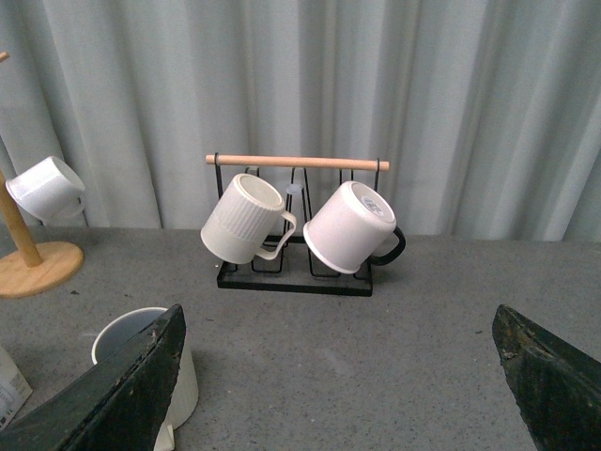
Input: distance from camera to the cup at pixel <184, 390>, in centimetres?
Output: Approximately 34.6 cm.
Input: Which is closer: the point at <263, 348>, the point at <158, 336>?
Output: The point at <158, 336>.
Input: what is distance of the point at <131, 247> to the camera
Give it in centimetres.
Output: Approximately 64.2 cm.
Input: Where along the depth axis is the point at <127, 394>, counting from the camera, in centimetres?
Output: Approximately 7.1 cm.
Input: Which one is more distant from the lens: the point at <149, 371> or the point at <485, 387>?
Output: The point at <485, 387>.
